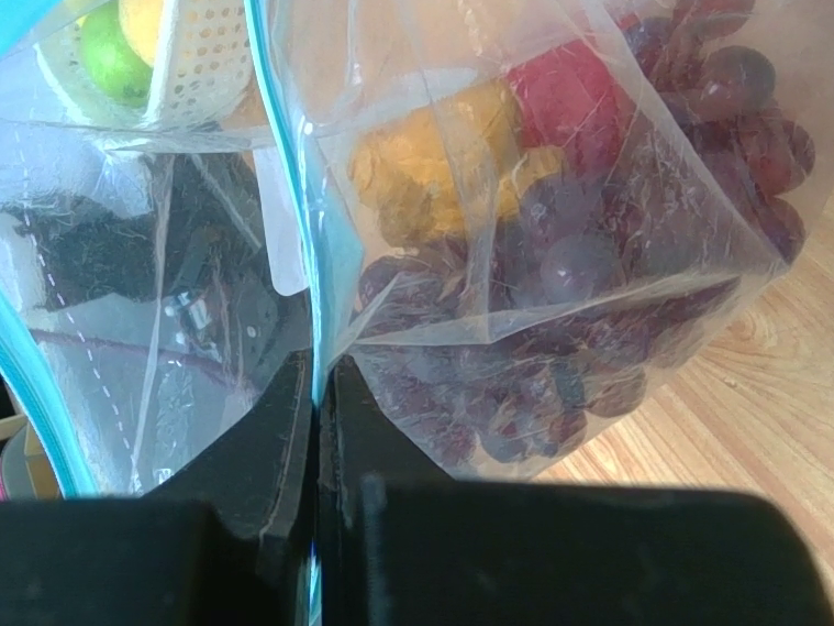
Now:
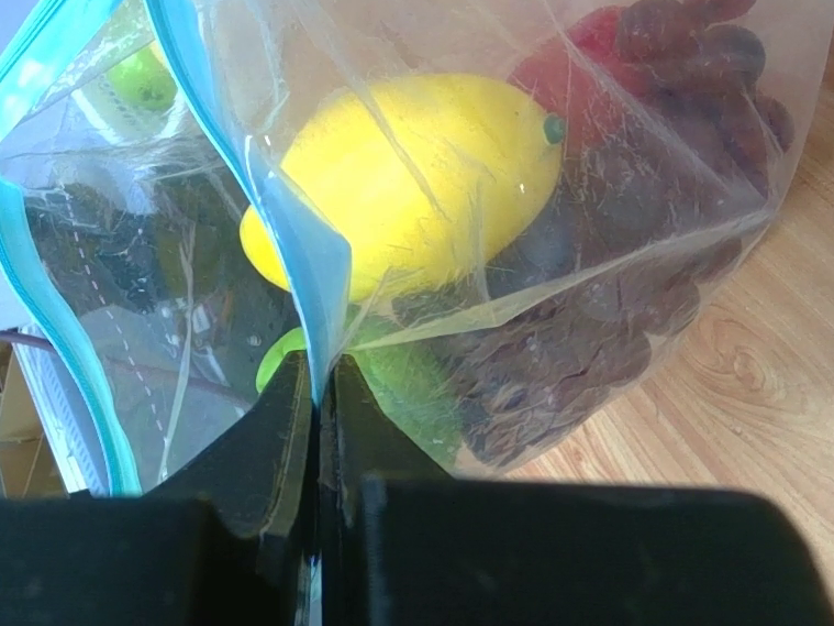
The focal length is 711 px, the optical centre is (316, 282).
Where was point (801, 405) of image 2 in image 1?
[794, 350]
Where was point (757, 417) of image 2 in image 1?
[750, 367]
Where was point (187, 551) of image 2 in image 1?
on the gripper
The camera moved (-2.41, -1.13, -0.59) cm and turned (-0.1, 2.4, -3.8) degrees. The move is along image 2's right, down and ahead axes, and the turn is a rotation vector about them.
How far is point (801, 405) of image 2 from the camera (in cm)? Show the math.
Same point in image 1: (794, 350)
Lens distortion: small
Without the rotation = (794, 350) rotated by (0.1, -2.4, 3.8) degrees = (747, 377)
Disparity in x = 747 - 801 = -54 px
Pixels from centre = 747 - 316 = 431 px
Depth = (focal length · move right - pixels from centre · move ahead) / disparity = (711 · (-2.41) - 431 · (-0.59)) / (-54) = (-1713.51 - (-254.29)) / (-54) = -1459.22 / (-54) = 27.0 cm
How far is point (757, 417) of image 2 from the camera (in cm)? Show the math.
Same point in image 1: (750, 367)
Lens distortion: small
Without the rotation = (750, 367) rotated by (0.1, -2.4, 3.8) degrees = (704, 391)
Disparity in x = 704 - 757 = -53 px
Pixels from centre = 704 - 316 = 388 px
Depth = (focal length · move right - pixels from centre · move ahead) / disparity = (711 · (-2.41) - 388 · (-0.59)) / (-53) = (-1713.51 - (-228.92)) / (-53) = -1484.59 / (-53) = 28.0 cm
